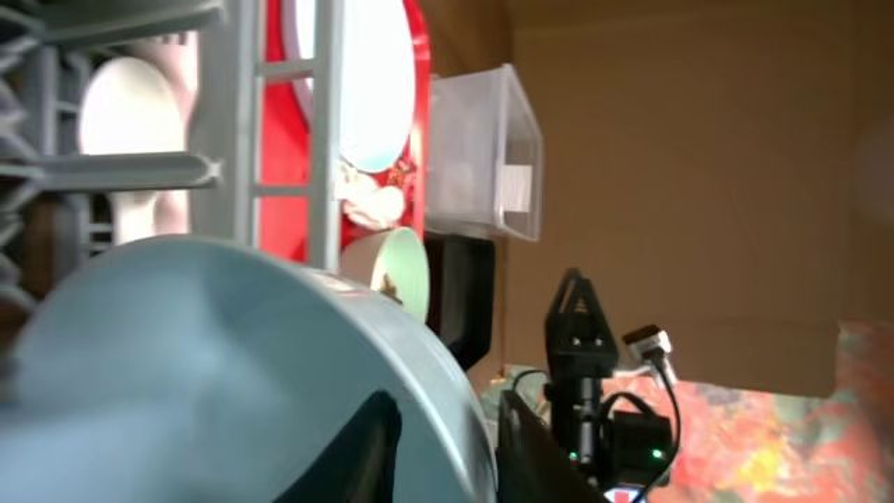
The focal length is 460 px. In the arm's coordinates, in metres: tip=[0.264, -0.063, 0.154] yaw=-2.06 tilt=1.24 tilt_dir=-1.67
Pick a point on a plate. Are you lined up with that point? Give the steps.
Plate: at (210, 377)
Spot straight below the gripper: (99, 351)
Offset right in the picture ≈ 0.023 m
Offset up in the picture ≈ -0.014 m
Picture right, in the arm's axes = (cos(yaw), sin(yaw)) = (cos(-2.06), sin(-2.06)) = (-0.470, -0.883)
Picture up, in the arm's axes = (-sin(yaw), cos(yaw)) = (0.883, -0.470)
Move = offset right * picture right + offset up * picture up = 0.023 * (-0.470, -0.883) + (-0.014) * (0.883, -0.470) = (-0.023, -0.014) m
Goal = tip + move = (0.264, -0.063) + (-0.023, -0.014) = (0.241, -0.077) m
Distance to move = sqrt((-0.023)^2 + (-0.014)^2) = 0.027 m
Lined up (within 0.02 m)? 0.027 >= 0.02, so no
